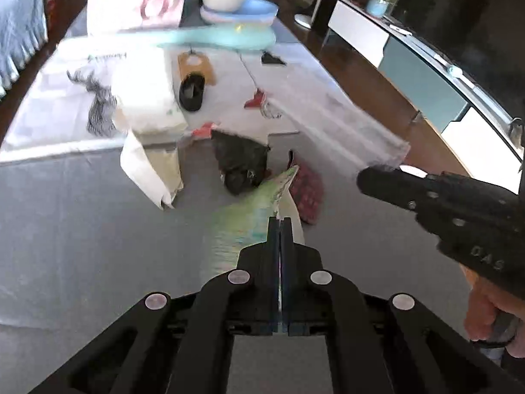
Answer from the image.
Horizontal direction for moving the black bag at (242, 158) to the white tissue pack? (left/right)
Left.
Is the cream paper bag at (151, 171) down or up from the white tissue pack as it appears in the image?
Down.
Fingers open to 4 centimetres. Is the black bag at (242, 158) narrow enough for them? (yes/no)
No.
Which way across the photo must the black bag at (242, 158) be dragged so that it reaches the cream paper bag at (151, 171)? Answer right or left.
Left.
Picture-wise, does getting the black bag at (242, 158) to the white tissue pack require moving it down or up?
Up.
